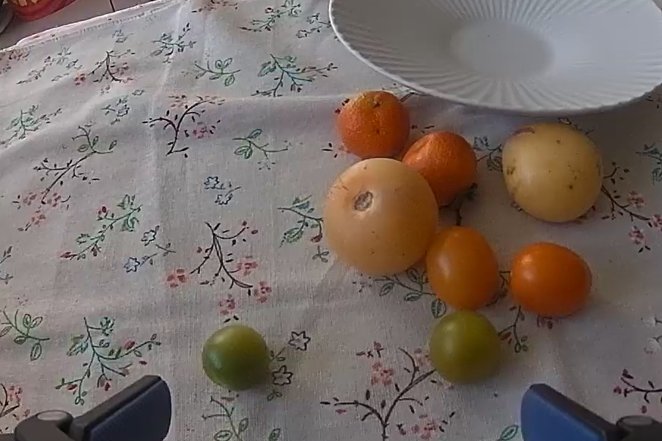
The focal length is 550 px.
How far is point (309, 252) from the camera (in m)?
0.262
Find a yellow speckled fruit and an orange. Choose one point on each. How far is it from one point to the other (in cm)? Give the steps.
Yellow speckled fruit: at (552, 166), depth: about 22.9 cm
Orange: at (442, 156), depth: about 24.9 cm
Difference across the image: about 4.7 cm
Depth difference = 24.9 - 22.9 = 2.0 cm
Distance = sqrt(difference across the image^2 + depth difference^2) = sqrt(4.7^2 + 2.0^2) = 5.1 cm
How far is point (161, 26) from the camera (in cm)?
38.9
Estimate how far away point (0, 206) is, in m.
0.299
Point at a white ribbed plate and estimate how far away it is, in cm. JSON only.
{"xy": [507, 24], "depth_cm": 33.3}
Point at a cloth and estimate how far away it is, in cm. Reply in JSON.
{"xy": [133, 179], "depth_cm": 30.1}
